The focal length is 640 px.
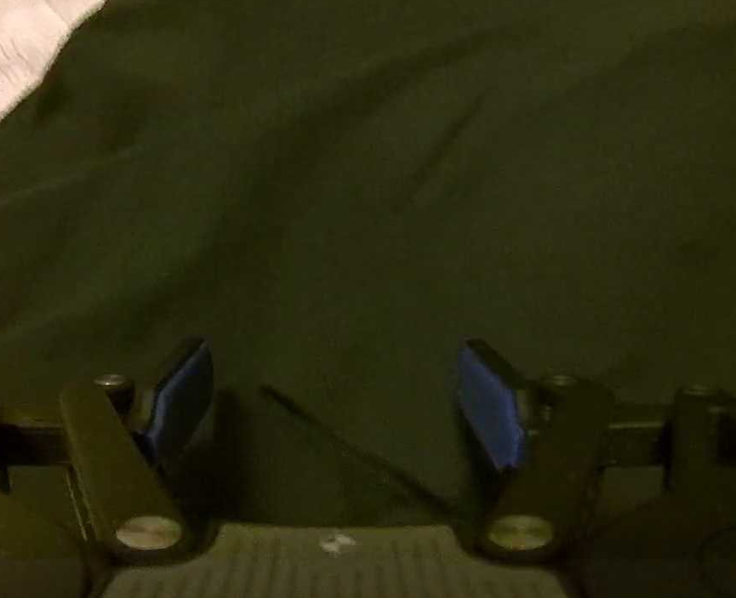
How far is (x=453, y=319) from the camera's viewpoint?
210 millimetres

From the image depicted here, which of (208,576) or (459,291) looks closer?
(208,576)

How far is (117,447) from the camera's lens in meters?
0.084

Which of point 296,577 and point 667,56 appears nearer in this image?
point 296,577

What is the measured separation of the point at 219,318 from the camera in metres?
0.207

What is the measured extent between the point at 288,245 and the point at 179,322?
46mm

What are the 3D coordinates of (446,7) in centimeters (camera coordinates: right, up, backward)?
(3.5, 12.4, -25.1)

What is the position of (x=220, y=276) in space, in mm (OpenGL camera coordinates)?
(-50, 7, -211)

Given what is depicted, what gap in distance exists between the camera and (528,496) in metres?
0.075

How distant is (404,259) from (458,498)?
0.269 feet

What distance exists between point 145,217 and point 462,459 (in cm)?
13.5

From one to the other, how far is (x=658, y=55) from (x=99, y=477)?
26.5 cm

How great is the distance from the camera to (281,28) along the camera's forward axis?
0.807ft

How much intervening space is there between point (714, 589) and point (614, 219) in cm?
18.6

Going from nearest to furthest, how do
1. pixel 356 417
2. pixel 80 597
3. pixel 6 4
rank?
pixel 80 597 → pixel 356 417 → pixel 6 4

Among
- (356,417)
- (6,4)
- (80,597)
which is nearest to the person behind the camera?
(80,597)

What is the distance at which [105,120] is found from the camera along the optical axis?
229 millimetres

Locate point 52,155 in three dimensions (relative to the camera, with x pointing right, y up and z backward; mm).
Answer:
(-124, 53, -223)

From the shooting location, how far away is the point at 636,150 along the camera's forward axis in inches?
8.99

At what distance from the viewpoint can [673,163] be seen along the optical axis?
225mm

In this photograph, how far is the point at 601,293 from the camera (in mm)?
214

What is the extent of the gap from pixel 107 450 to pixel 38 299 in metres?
0.147

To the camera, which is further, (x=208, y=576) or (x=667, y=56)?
(x=667, y=56)
